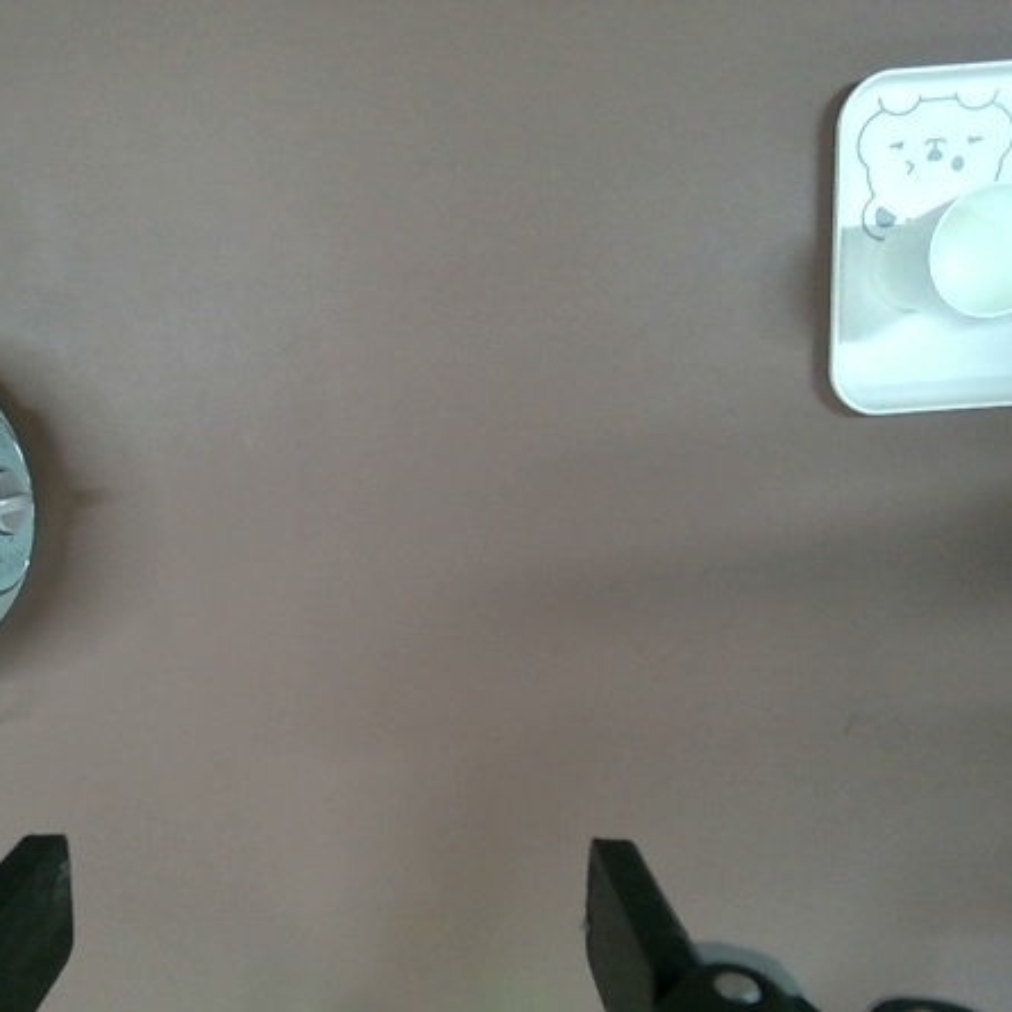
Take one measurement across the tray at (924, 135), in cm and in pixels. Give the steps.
Actual size ≈ 22.2 cm
Edge pixels: (966, 64), (966, 407)
Size in pixels = 407 − 64 = 343 px
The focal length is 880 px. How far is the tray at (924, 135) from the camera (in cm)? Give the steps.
Depth = focal length × actual size ÷ size in pixels = 880 × 22.2 ÷ 343 = 57.0 cm
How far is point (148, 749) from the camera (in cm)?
67.2
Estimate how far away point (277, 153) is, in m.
0.587
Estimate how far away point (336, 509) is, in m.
0.634
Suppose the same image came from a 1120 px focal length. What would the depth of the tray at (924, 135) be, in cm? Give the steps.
Depth = focal length × actual size ÷ size in pixels = 1120 × 22.2 ÷ 343 = 72.5 cm
